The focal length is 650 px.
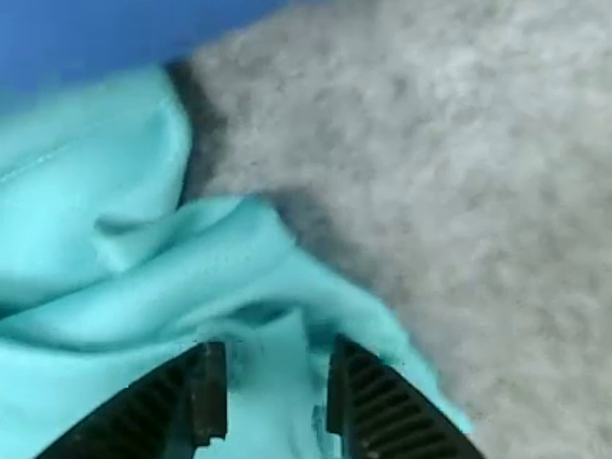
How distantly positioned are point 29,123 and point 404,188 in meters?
0.067

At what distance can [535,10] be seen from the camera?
0.313 ft

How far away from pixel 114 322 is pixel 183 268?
1.9 centimetres

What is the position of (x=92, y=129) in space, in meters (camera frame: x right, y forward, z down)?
(-0.038, 0.113, -0.018)

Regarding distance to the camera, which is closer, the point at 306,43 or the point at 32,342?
the point at 306,43

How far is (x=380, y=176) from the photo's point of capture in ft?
0.372

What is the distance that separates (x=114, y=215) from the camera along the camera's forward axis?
12.2 centimetres

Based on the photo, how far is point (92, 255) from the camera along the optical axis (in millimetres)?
126

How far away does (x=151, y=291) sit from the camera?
4.72 inches

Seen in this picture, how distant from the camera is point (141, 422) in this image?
0.332 ft

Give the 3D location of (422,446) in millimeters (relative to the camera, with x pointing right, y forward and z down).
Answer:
(17, 96, 32)

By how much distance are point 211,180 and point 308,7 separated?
35 mm

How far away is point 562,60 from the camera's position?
0.099 meters

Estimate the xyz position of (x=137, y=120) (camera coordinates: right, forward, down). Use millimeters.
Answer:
(-29, 111, -19)

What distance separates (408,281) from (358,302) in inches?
0.42

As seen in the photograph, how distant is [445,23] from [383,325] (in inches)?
2.28

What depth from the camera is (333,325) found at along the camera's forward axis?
0.127 meters

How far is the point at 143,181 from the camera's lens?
0.384 feet
